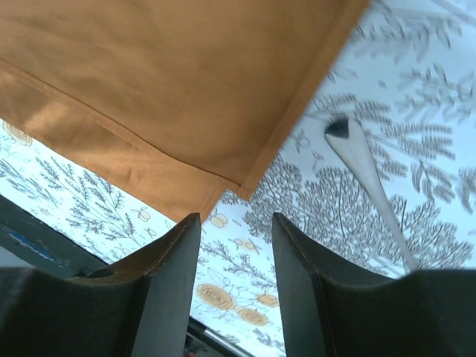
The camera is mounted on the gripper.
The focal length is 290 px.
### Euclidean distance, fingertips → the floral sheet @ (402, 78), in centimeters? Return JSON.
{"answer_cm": 9.8}

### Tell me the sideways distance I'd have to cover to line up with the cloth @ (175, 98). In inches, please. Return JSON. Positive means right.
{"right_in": -1.3}

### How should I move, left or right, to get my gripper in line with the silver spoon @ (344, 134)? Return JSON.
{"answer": "right"}

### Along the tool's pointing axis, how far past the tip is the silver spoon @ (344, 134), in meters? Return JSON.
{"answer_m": 0.030}

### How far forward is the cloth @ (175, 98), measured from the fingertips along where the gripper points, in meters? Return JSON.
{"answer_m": 0.059}

